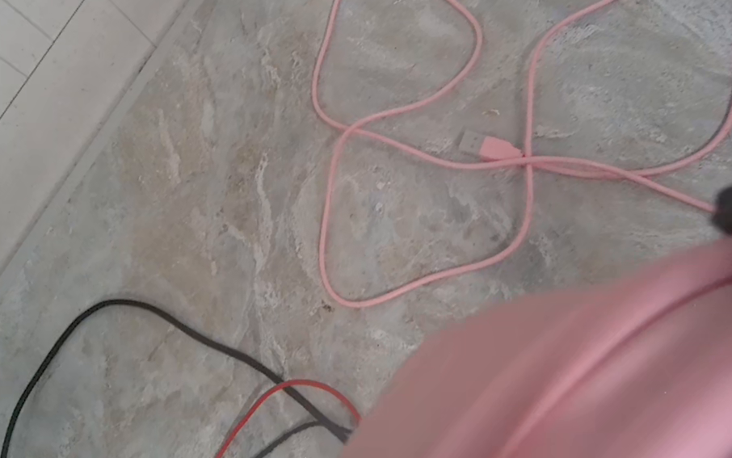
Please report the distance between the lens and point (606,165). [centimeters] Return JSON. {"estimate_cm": 37.0}
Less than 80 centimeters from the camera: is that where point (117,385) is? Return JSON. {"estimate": true}
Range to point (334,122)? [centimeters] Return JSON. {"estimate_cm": 42.7}
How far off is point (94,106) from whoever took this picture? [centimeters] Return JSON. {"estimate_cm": 50.6}
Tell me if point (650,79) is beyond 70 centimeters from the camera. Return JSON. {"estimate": false}
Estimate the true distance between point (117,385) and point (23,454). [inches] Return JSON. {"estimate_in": 3.8}
